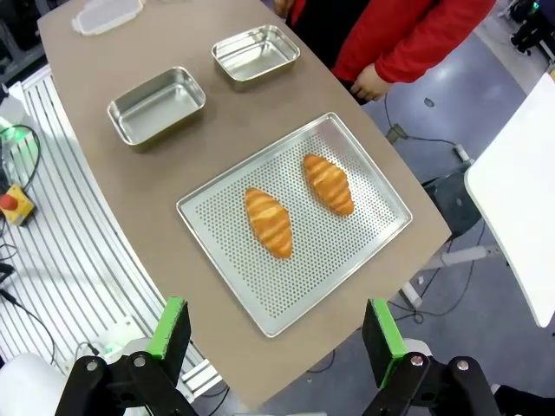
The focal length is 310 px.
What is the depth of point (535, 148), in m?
0.856
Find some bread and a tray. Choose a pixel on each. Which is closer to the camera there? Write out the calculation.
Bread: pixel (268, 222), depth ~ 55.4 cm
Tray: pixel (347, 247), depth ~ 62.1 cm
Compare the depths: 55.4 < 62.1
Closer: bread
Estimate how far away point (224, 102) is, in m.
0.651
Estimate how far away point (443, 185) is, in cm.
128.2
